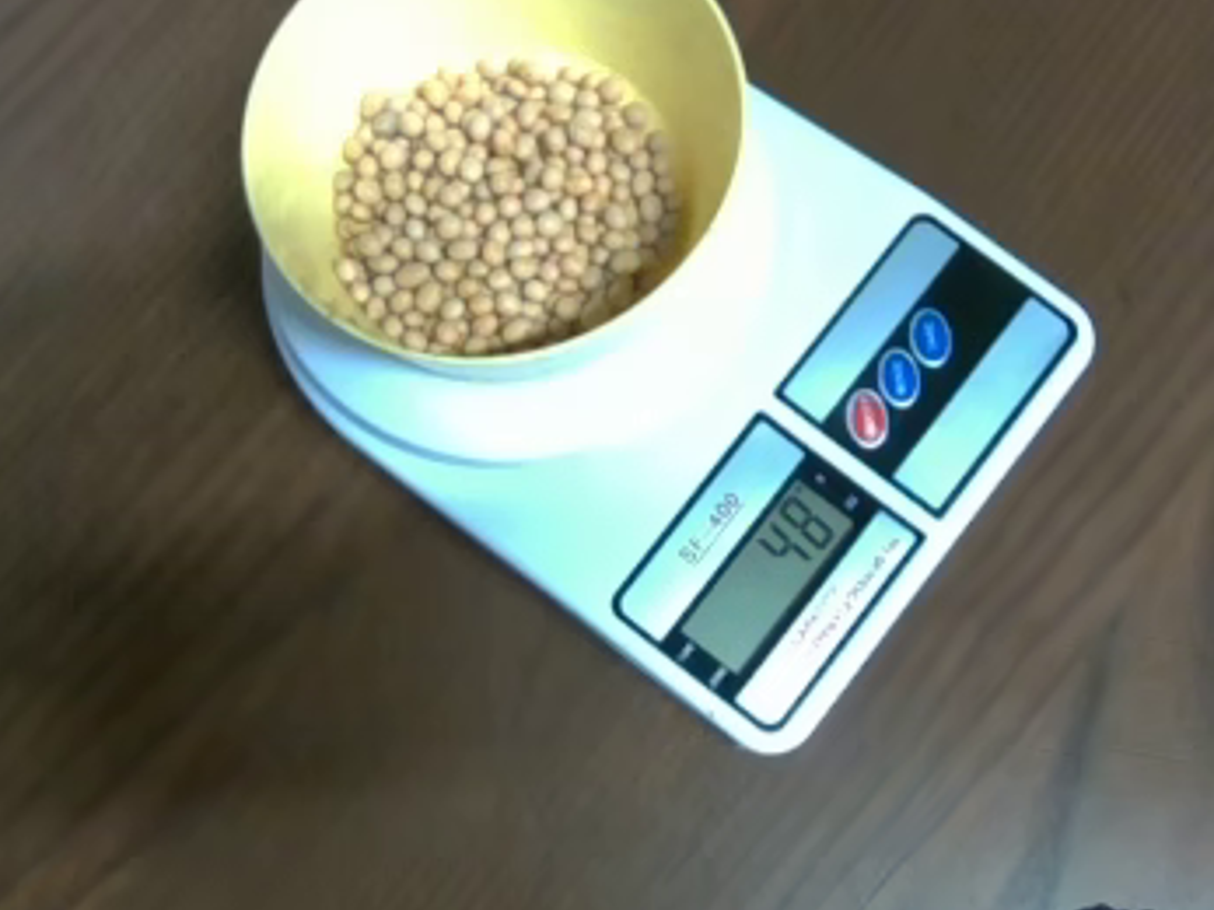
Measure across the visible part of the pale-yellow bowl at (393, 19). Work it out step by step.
Actual size ~ 11.7 cm
Opposite edges: (246, 171), (736, 171)
Size in the image = 736 - 246 = 490 px
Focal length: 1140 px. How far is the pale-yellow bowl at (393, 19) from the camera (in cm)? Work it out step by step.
Depth = focal length * actual size / size in the image = 1140 * 11.7 / 490 = 27.2 cm
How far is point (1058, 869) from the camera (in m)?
0.293
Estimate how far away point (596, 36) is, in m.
0.297
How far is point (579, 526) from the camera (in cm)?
30.4
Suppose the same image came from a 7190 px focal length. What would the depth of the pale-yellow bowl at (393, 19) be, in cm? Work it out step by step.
Depth = focal length * actual size / size in the image = 7190 * 11.7 / 490 = 171.7 cm
